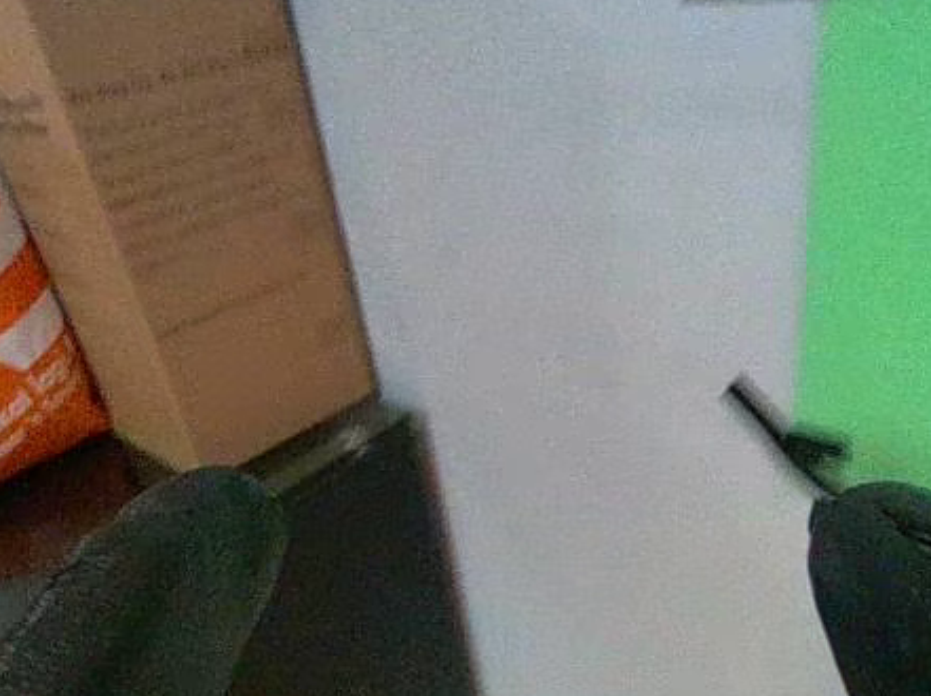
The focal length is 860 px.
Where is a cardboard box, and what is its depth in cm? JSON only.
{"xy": [163, 180], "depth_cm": 51.9}
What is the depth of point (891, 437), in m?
0.414
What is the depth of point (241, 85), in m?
0.539
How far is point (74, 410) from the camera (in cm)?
66.6
